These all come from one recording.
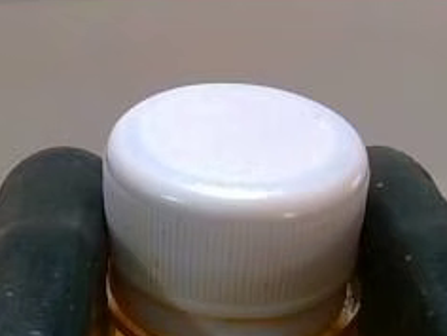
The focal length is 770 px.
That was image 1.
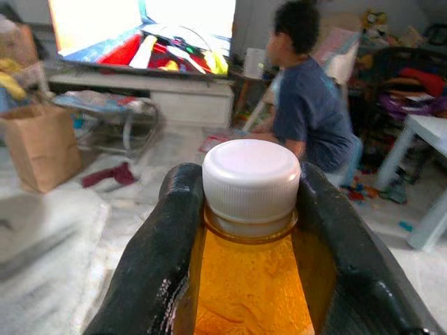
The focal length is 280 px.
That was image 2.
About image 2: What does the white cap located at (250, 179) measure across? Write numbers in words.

twenty-six millimetres

